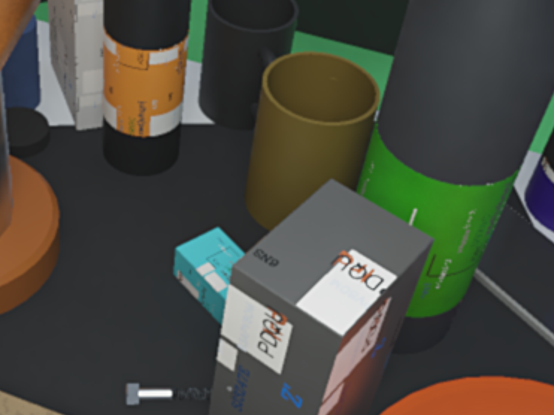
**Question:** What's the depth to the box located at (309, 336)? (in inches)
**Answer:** approx. 17.3 in

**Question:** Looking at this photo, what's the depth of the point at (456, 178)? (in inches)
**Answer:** approx. 20.4 in

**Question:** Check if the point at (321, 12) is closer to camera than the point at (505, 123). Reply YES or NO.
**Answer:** NO

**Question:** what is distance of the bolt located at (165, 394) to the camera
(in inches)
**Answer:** approx. 22.4 in

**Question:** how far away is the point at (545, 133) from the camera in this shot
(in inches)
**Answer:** approx. 82.4 in

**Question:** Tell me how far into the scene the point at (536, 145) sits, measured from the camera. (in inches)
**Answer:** approx. 81.1 in

